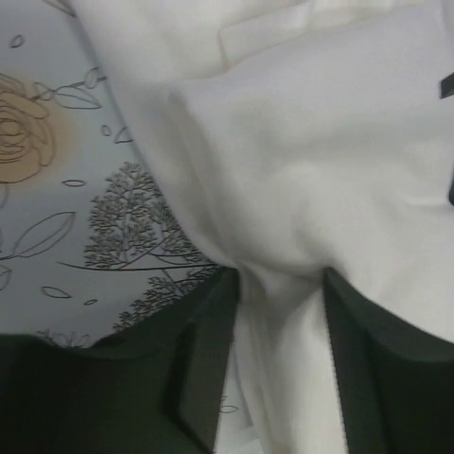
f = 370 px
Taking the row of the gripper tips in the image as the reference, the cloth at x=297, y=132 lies above it.
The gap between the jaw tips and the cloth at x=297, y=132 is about 0.06 meters.
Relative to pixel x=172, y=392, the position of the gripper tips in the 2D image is higher.
